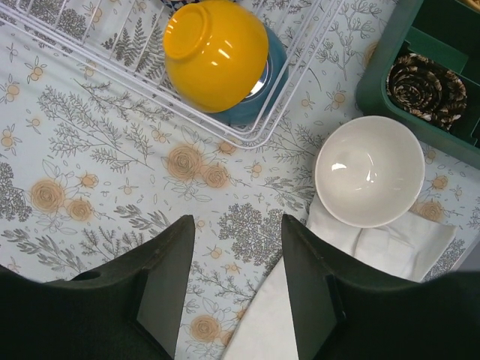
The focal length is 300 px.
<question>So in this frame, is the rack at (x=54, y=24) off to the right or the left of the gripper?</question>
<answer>Left.</answer>
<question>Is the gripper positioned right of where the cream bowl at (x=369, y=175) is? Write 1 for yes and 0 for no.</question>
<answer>0</answer>
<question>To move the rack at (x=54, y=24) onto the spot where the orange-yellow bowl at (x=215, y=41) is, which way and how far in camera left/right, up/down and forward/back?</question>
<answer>18.8cm right / 5.6cm down / 7.3cm back.</answer>
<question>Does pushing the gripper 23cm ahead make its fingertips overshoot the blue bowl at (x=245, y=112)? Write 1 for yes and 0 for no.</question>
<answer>1</answer>
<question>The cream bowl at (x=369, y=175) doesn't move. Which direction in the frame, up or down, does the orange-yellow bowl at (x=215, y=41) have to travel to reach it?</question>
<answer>Down.</answer>
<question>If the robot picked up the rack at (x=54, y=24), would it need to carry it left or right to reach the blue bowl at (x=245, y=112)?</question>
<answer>Right.</answer>
